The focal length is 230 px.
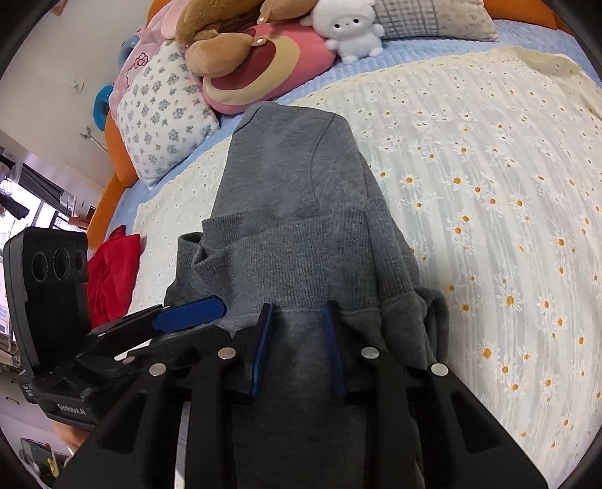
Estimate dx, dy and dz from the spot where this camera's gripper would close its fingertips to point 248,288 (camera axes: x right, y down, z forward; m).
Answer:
(-0.034, -0.012, 0.012)

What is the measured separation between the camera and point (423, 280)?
135 mm

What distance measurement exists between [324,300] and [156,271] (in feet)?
1.29

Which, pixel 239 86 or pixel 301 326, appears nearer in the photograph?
pixel 301 326

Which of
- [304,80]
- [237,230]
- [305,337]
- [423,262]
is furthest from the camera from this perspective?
[304,80]

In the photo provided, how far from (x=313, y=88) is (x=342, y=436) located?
48.3 centimetres

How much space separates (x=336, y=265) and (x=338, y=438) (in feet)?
0.29

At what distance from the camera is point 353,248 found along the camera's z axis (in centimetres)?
11.7

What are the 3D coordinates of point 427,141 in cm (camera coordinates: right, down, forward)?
(11.6, -9.9, 17.2)

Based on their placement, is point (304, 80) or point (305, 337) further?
point (304, 80)

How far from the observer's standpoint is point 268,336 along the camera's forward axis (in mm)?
98

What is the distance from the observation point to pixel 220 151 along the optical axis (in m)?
0.41

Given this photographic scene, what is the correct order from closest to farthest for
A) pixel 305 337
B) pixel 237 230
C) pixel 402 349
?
pixel 402 349 → pixel 305 337 → pixel 237 230

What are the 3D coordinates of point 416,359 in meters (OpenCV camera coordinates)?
(0.048, 0.045, 0.079)

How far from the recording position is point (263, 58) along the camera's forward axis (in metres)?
0.33

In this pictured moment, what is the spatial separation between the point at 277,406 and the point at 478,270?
0.14 m

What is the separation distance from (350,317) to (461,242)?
97 mm

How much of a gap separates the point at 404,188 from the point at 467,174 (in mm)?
56

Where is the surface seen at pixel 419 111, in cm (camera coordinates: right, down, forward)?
(13.0, -15.1, 19.5)

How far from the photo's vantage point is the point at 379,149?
199mm

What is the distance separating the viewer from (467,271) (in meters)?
0.12

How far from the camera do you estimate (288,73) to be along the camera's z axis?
354 millimetres

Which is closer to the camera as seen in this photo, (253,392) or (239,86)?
(253,392)

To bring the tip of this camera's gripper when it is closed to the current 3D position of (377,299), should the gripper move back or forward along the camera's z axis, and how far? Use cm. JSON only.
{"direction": "back", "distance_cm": 2.5}

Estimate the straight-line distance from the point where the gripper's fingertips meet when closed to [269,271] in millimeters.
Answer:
32

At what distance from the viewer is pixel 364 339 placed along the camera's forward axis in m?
0.09

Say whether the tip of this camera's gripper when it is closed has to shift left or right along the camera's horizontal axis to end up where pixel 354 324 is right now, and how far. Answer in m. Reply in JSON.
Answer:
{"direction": "right", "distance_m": 0.023}
